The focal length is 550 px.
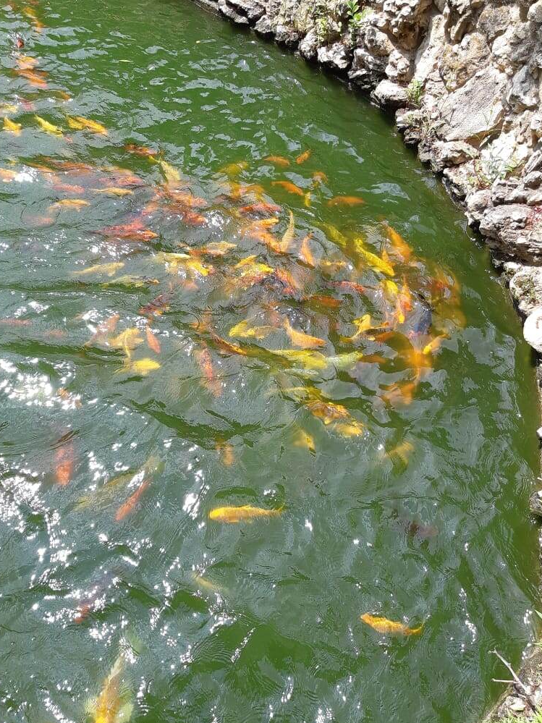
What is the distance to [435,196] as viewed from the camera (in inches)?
342

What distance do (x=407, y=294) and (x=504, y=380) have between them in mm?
1489

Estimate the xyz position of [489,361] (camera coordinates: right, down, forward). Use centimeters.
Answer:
(249, 0, 628)

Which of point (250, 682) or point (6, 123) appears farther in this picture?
point (6, 123)

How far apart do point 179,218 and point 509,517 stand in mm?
5207

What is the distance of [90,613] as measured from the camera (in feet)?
12.9

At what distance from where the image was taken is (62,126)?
8.61 m

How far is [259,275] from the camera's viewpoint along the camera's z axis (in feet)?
21.7

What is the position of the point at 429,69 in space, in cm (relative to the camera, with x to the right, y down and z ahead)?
(285, -525, 977)

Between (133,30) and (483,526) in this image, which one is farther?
(133,30)

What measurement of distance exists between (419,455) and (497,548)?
101 cm

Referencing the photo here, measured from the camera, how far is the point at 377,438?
5.30 m

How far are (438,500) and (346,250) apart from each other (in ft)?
11.8

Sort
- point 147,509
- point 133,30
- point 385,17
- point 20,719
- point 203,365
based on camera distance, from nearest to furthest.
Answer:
1. point 20,719
2. point 147,509
3. point 203,365
4. point 385,17
5. point 133,30

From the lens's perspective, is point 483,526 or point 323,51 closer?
point 483,526

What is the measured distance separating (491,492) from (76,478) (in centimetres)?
370

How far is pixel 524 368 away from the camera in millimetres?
6296

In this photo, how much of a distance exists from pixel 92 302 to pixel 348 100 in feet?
24.6

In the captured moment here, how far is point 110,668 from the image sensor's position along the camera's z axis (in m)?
3.73

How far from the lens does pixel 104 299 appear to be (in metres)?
6.06

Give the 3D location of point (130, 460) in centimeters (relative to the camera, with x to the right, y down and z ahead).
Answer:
(-122, 86, 484)

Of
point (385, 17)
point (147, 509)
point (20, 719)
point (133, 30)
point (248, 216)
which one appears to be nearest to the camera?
point (20, 719)

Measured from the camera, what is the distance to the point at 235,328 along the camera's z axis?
19.6 feet
